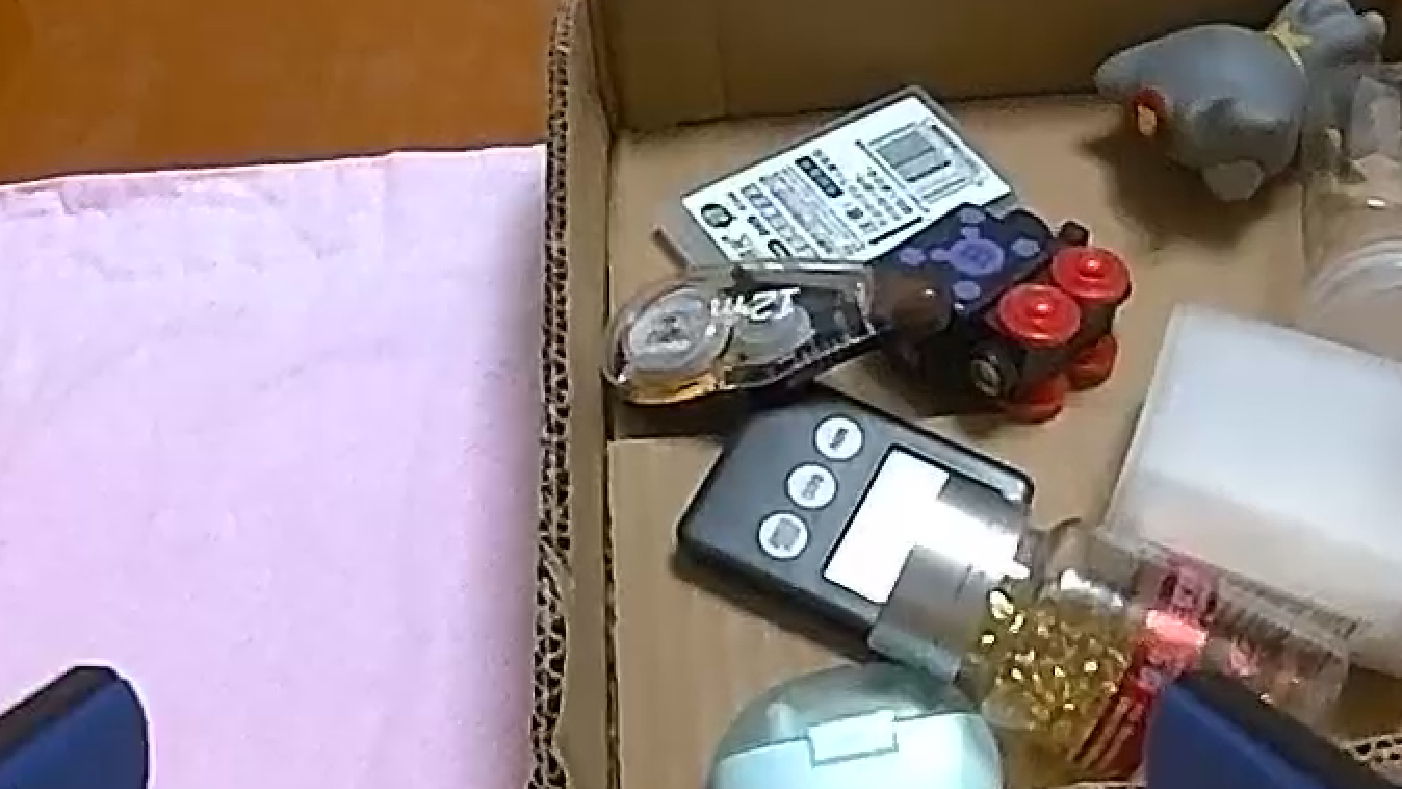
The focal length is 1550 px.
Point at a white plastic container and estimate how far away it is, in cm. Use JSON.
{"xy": [1303, 492], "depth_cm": 30.0}
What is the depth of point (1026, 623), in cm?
29.3
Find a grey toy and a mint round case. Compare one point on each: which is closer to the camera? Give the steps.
Grey toy: pixel (1240, 117), depth: about 37.5 cm
Mint round case: pixel (855, 752), depth: about 29.8 cm
Depths: 29.8 < 37.5
Answer: mint round case
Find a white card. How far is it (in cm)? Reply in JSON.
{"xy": [835, 180], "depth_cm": 41.1}
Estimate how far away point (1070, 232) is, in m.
0.374
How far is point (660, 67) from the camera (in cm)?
42.9
